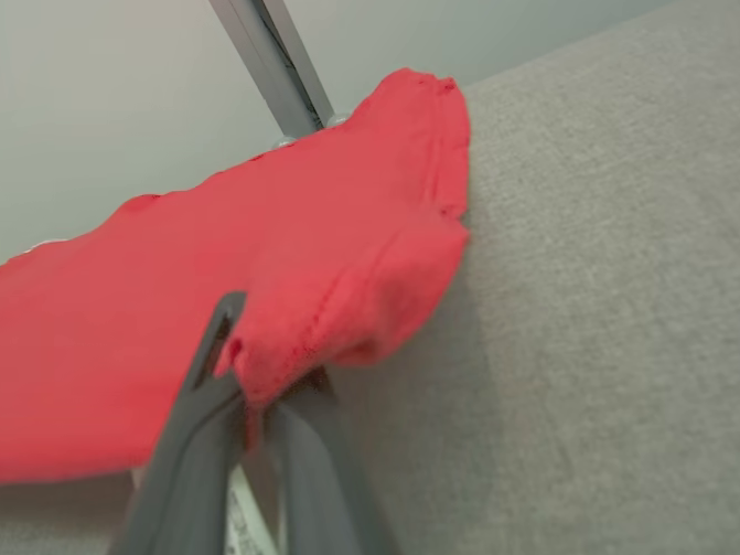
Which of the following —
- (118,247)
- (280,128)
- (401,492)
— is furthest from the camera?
(280,128)

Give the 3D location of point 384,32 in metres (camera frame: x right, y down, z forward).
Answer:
(0.012, -0.242, 0.540)

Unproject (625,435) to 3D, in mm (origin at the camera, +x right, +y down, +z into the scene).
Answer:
(61, 38, 144)

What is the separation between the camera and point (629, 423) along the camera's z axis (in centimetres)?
14.5

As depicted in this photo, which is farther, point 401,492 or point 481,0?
point 481,0

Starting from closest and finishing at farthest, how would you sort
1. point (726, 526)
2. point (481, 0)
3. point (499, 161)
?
point (726, 526) < point (499, 161) < point (481, 0)

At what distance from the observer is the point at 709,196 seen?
0.19 m

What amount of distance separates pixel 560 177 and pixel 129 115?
0.51 meters

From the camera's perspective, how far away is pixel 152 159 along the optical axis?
61.2cm

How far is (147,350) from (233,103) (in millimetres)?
472

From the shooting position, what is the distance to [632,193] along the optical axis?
0.658 feet

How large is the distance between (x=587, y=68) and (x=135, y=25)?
0.44 meters

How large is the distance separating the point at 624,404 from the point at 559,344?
0.078 feet

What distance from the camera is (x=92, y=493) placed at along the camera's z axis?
0.18 metres

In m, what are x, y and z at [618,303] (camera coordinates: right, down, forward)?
(0.070, 0.007, 0.170)

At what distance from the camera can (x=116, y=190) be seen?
0.64 m

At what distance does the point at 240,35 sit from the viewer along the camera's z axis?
52.9cm

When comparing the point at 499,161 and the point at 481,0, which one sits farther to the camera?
the point at 481,0

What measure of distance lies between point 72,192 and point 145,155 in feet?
0.41

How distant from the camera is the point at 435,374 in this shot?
0.17 m

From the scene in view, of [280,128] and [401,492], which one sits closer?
[401,492]

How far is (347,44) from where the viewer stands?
0.54 m

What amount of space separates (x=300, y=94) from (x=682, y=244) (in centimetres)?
48.7
